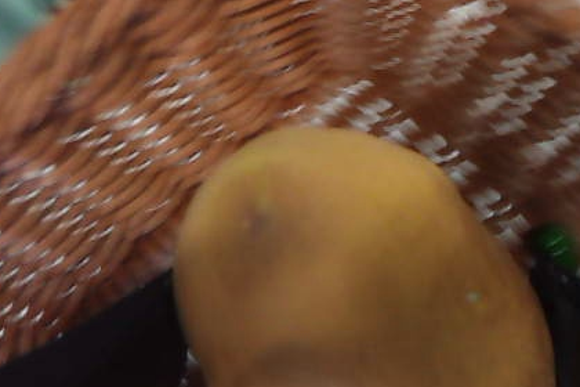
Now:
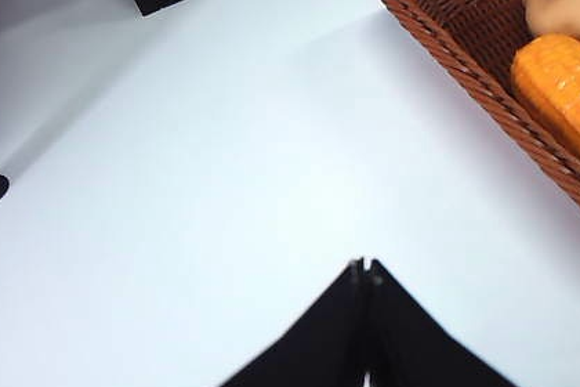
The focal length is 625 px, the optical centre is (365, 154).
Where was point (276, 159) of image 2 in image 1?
out of view
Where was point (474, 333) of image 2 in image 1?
out of view
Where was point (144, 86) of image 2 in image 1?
out of view
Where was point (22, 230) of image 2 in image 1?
out of view
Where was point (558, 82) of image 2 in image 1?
out of view
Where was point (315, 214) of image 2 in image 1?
out of view
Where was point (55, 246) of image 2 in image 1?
out of view
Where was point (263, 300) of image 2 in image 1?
out of view
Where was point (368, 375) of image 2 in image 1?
on the gripper
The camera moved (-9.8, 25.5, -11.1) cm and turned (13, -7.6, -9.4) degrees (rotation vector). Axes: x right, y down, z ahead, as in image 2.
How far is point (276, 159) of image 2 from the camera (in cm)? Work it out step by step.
Match in image 1: out of view, so can't triangulate
Depth by eye ≈ 42.2 cm
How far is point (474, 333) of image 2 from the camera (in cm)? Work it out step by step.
Match in image 1: out of view, so can't triangulate
Depth by eye ≈ 31.6 cm
